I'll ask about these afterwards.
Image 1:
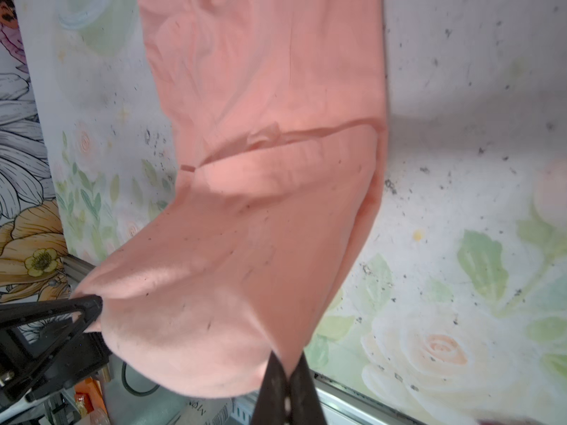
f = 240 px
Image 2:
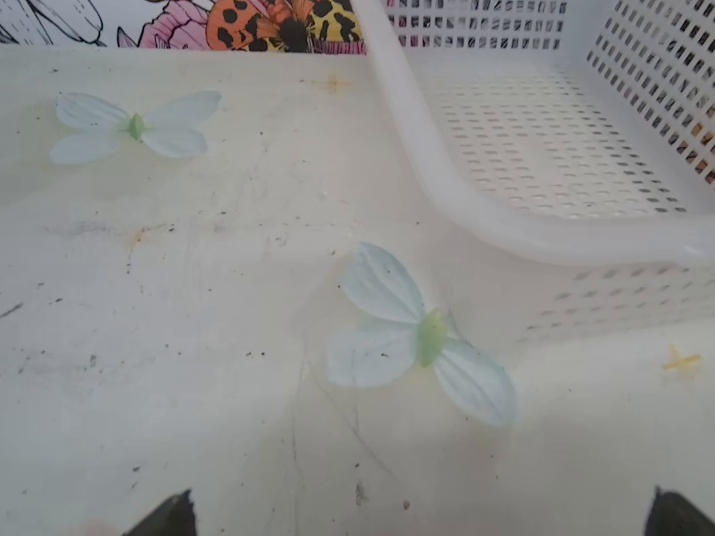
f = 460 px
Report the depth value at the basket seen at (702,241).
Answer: Roughly 4.4 inches from the viewpoint.
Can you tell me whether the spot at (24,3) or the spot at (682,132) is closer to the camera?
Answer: the spot at (682,132)
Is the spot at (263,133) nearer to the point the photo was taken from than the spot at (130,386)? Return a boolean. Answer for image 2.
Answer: false
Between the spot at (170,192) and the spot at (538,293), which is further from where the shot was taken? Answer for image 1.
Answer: The spot at (170,192) is farther.
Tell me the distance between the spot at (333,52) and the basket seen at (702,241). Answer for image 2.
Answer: Straight line: 14.7 inches.
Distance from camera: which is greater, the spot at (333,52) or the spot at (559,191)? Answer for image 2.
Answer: The spot at (333,52).
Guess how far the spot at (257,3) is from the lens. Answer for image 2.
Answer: Roughly 15.6 inches from the viewpoint.
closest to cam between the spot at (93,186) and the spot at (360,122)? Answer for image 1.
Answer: It looks like the spot at (360,122) is nearer.
